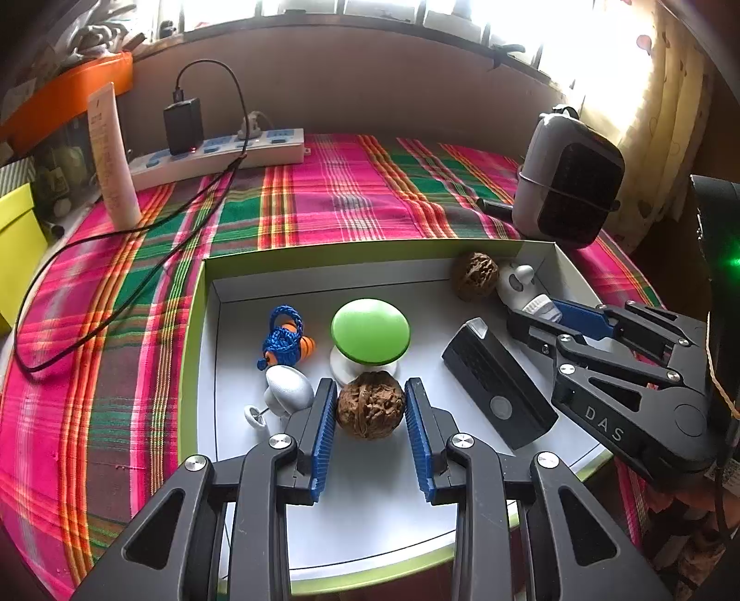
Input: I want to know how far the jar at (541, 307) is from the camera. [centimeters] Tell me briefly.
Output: Roughly 15.0cm.
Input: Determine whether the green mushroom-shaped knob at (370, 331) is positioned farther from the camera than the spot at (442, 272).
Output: No
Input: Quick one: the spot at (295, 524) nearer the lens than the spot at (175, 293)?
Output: Yes
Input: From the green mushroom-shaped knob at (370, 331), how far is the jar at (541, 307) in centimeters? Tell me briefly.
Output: Around 10.9cm.
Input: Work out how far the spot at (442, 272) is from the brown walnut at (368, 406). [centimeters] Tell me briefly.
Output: I'd say 10.5cm.
